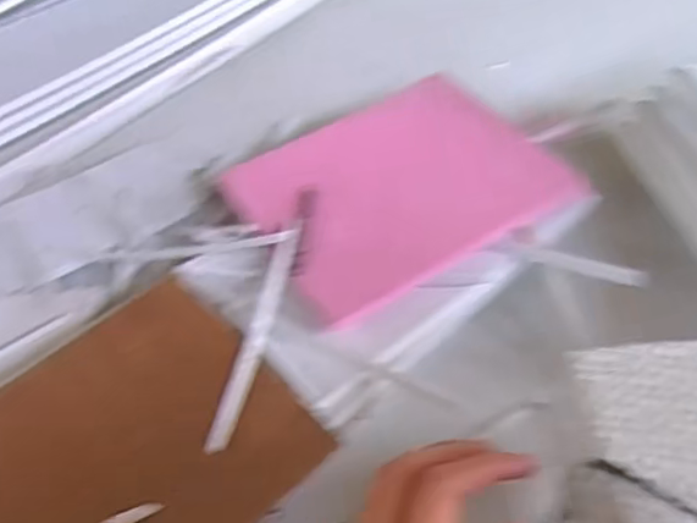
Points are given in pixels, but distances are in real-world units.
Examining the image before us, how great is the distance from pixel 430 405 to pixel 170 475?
0.691 feet

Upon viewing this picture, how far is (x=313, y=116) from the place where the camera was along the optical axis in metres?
0.875

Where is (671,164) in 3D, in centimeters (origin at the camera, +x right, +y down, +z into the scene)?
(28.8, -8.6, 65.5)

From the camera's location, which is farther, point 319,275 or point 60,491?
point 319,275

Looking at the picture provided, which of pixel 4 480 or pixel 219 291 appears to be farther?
pixel 219 291

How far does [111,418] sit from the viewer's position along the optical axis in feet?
1.899

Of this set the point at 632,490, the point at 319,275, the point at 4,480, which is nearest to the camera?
the point at 632,490

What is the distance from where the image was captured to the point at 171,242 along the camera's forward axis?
0.734 meters

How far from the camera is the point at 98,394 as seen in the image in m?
0.582

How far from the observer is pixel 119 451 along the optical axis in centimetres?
57.2

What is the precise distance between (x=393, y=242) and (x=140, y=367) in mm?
242

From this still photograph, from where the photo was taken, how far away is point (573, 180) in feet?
2.254

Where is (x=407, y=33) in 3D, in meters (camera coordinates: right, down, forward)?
(0.077, -0.298, 0.961)

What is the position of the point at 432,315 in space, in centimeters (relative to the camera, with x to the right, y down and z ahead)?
(7.1, 4.6, 61.8)

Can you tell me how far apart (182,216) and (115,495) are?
0.993 feet

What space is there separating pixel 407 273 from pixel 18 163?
51.3 centimetres

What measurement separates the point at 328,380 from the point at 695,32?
24.24 inches

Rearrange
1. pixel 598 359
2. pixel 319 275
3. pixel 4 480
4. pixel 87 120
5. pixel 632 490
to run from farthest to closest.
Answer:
1. pixel 87 120
2. pixel 319 275
3. pixel 4 480
4. pixel 598 359
5. pixel 632 490

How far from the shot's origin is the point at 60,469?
21.94 inches

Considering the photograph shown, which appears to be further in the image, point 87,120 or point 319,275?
point 87,120

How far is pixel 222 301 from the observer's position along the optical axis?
2.088ft

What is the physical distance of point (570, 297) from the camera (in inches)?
25.30

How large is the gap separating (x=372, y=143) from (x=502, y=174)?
0.127 meters
